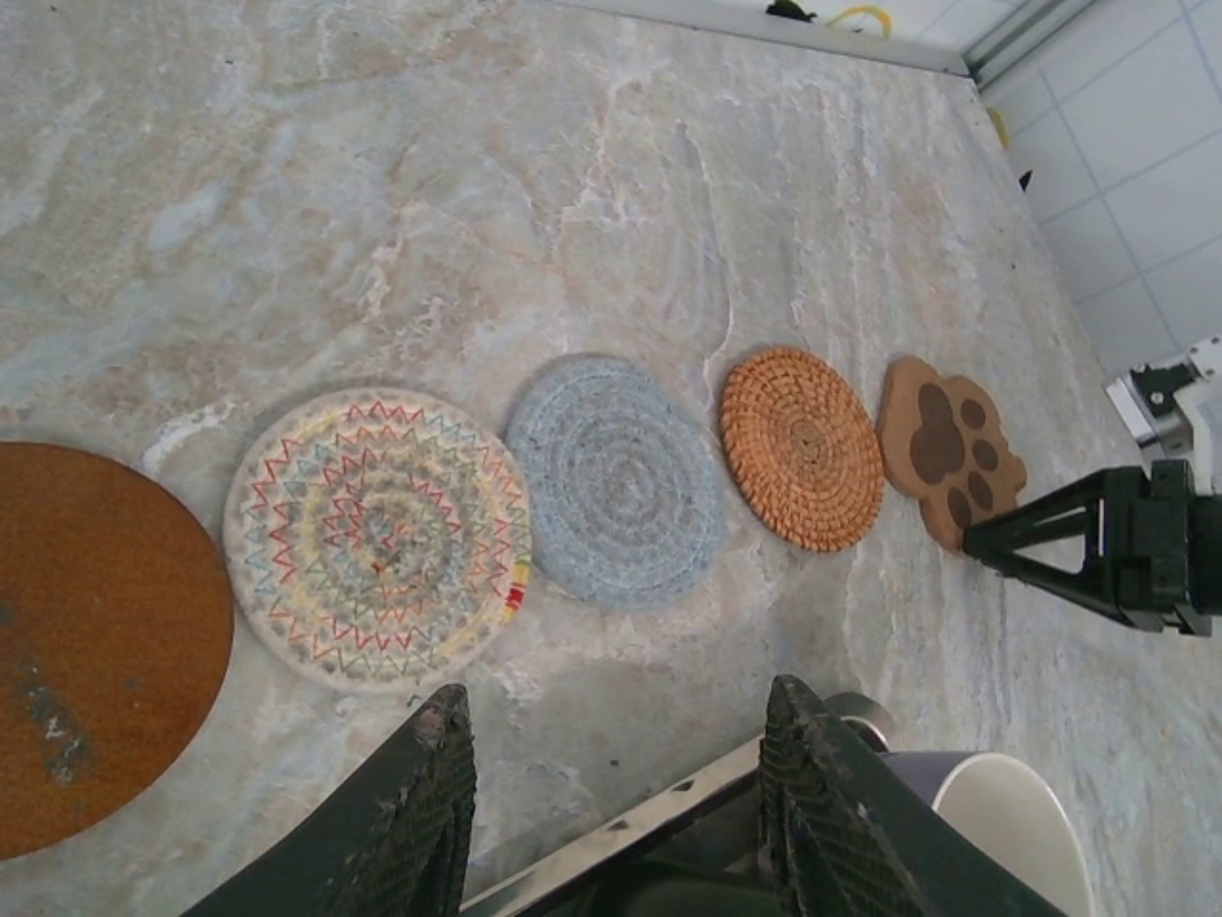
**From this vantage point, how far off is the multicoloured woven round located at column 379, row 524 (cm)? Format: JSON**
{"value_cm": 25.8}

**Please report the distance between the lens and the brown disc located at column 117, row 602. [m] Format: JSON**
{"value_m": 0.210}

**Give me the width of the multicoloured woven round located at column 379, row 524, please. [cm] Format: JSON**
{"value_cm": 10.1}

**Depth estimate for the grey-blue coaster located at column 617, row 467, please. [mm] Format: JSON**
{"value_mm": 314}

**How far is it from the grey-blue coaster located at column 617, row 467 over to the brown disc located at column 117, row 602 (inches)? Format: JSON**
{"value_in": 7.1}

